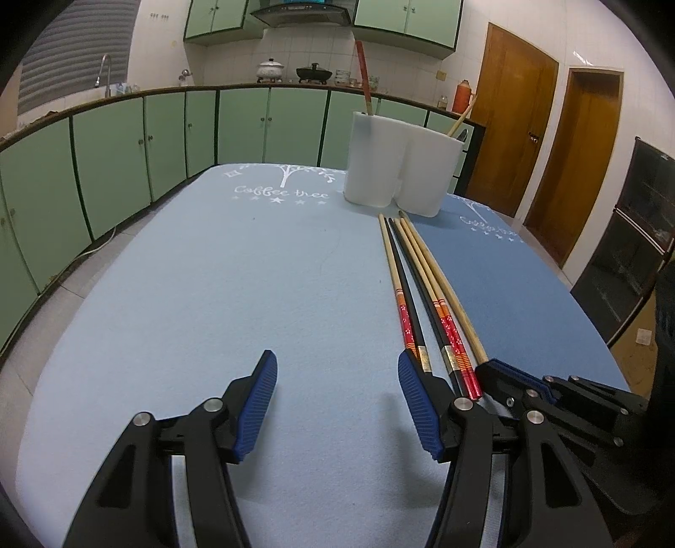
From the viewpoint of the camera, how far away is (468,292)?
220 mm

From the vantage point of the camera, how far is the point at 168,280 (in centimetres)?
17.3

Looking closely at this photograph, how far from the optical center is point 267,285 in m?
0.188

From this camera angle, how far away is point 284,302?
0.178 m

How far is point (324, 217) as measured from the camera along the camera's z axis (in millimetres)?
287

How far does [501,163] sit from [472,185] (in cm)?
41.8

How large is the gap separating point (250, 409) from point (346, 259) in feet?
0.569

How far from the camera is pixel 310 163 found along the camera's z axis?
1.867 metres

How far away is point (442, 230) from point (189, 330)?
0.310 m

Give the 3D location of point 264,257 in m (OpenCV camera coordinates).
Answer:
(-0.062, -0.025, 0.214)

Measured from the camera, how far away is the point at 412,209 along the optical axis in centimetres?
34.2

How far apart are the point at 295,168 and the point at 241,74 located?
245.8 centimetres

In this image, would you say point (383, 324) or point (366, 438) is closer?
point (366, 438)

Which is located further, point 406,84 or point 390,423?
point 406,84

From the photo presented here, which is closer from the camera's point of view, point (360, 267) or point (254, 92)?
point (360, 267)

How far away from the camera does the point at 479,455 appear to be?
0.050 m

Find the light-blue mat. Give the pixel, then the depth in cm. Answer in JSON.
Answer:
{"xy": [211, 274], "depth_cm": 18.8}

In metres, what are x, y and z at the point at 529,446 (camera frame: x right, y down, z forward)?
(0.055, 0.046, 0.047)
